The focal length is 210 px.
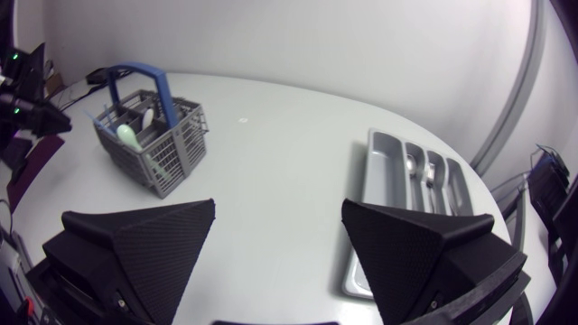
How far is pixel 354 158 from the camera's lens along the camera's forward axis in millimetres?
447

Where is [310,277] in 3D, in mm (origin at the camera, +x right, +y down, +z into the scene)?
(42, 178, 250)

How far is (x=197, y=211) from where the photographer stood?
0.089 m

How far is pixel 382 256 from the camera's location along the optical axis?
2.65 inches

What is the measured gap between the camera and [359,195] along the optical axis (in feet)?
1.207

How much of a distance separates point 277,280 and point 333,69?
637 mm

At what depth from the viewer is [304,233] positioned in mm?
305

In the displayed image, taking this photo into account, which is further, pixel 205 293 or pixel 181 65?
pixel 181 65

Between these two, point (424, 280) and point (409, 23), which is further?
point (409, 23)

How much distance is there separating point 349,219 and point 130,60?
3.919 feet

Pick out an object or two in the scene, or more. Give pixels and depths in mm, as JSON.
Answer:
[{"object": "organizer", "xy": [408, 193], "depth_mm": 310}]

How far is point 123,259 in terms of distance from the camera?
0.037m

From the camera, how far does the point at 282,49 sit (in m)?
0.642

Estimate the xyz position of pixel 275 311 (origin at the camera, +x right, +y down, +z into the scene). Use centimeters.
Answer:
(-0.8, 20.9, 20.9)

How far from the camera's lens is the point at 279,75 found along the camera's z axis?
708 mm

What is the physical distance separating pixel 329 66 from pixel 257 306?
26.87 inches

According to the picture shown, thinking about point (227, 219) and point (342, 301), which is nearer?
point (342, 301)

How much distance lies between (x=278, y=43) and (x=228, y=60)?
206 millimetres
